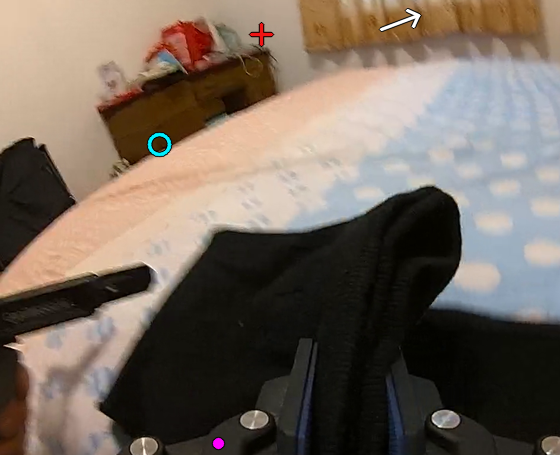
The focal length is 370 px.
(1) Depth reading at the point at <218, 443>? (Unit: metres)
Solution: 0.07
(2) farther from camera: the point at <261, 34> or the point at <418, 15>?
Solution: point at <261, 34>
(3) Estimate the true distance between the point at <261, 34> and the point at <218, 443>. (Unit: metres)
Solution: 2.84
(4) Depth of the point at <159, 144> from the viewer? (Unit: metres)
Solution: 1.95
